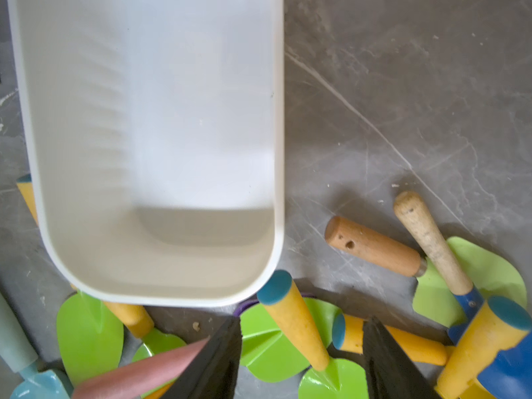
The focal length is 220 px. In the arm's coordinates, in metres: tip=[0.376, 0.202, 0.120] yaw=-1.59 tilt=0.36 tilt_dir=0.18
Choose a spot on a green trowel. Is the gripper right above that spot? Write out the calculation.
Green trowel: at (285, 304)
Spot straight below the gripper: (305, 245)
Error right in the picture ≈ -0.012 m
Error up in the picture ≈ -0.019 m
Picture right, in the arm's axes = (cos(yaw), sin(yaw)) = (cos(-1.59), sin(-1.59)) = (-0.019, -1.000)
Picture up, in the arm's axes = (-sin(yaw), cos(yaw)) = (1.000, -0.019)
Move = error right * picture right + error up * picture up = -0.012 * (-0.019, -1.000) + (-0.019) * (1.000, -0.019) = (-0.019, 0.012) m
Goal = tip + move = (0.376, 0.202) + (-0.019, 0.012) = (0.357, 0.214) m
Length of the move = sqrt((-0.019)^2 + 0.012^2) = 0.022 m
Lined up (within 0.02 m)? 0.022 >= 0.02, so no
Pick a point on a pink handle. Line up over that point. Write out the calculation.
Pink handle: at (145, 373)
Spot straight below the gripper: (305, 245)
Error right in the picture ≈ -0.118 m
Error up in the picture ≈ -0.079 m
Picture right, in the arm's axes = (cos(yaw), sin(yaw)) = (cos(-1.59), sin(-1.59)) = (-0.019, -1.000)
Picture up, in the arm's axes = (-sin(yaw), cos(yaw)) = (1.000, -0.019)
Move = error right * picture right + error up * picture up = -0.118 * (-0.019, -1.000) + (-0.079) * (1.000, -0.019) = (-0.077, 0.120) m
Goal = tip + move = (0.376, 0.202) + (-0.077, 0.120) = (0.299, 0.322) m
Length of the move = sqrt((-0.077)^2 + 0.120^2) = 0.143 m
Lined up to begin with (within 0.02 m)? 0.143 >= 0.02, so no
